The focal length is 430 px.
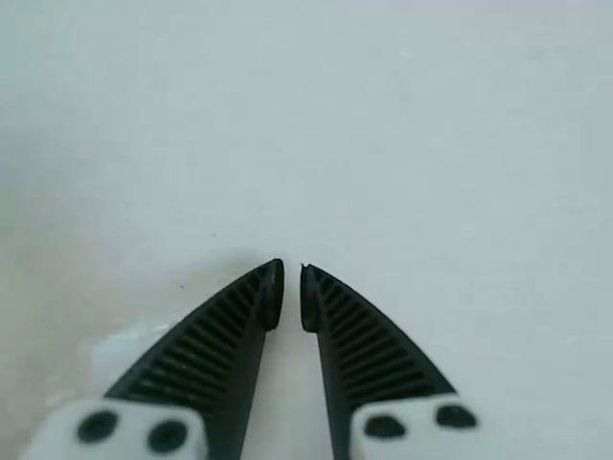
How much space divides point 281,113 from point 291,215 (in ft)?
0.117

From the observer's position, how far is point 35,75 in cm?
14.4

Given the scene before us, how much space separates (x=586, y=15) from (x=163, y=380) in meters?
0.201

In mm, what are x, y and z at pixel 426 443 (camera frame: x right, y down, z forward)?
(18, 36, 73)

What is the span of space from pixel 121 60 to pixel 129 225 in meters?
0.056

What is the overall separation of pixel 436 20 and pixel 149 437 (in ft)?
0.540

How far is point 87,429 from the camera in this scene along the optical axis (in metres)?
0.074

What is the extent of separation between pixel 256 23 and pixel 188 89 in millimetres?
33

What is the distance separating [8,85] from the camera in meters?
0.144

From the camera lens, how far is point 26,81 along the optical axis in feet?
0.473

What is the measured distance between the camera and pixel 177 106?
148 millimetres

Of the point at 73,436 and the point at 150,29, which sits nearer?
the point at 73,436

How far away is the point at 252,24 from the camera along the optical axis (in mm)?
150

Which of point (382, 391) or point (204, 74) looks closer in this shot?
point (382, 391)

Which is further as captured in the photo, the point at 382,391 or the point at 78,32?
the point at 78,32

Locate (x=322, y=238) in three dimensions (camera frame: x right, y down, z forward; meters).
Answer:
(0.002, 0.003, 0.159)

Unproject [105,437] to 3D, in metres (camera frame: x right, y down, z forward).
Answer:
(-0.036, 0.035, 0.074)

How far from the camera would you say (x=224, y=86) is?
0.149 meters

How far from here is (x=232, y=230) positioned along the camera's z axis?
0.498ft

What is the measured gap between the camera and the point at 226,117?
5.86 inches

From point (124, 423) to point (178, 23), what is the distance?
0.422 ft
